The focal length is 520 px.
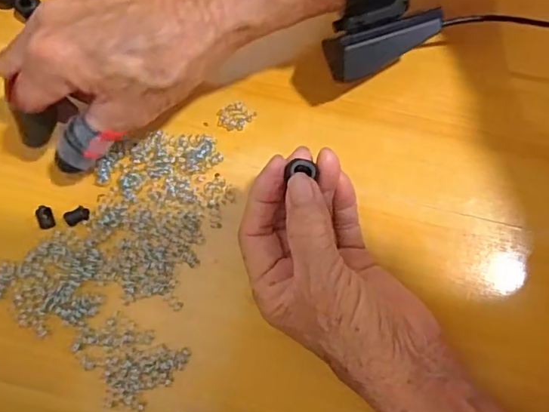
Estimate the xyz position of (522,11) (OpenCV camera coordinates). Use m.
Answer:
(0.174, -0.136, 0.356)

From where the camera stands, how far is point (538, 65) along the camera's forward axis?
13.69 inches

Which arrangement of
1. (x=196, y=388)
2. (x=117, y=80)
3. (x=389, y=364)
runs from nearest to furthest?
(x=389, y=364) → (x=117, y=80) → (x=196, y=388)

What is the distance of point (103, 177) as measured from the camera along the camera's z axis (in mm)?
348

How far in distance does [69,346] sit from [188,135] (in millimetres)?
152

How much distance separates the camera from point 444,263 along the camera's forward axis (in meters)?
0.324

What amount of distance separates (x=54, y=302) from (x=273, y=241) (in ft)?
0.484

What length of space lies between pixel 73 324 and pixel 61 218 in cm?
6.9

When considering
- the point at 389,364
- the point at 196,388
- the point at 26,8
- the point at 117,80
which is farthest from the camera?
the point at 26,8

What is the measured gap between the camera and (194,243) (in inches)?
13.24

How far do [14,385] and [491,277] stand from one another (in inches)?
11.95

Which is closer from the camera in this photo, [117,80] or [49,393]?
[117,80]

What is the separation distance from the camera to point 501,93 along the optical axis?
0.345m

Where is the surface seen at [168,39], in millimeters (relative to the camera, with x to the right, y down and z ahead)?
(-53, -83, 265)

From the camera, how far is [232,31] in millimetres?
269

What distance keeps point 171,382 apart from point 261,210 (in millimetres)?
123

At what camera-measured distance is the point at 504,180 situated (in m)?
0.330

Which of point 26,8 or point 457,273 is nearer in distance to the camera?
point 457,273

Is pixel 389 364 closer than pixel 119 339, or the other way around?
pixel 389 364

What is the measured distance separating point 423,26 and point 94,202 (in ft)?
0.766

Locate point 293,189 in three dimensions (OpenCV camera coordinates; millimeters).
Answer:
(10, -9, 269)

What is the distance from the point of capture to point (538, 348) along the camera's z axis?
0.305 meters

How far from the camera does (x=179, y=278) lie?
1.086 feet
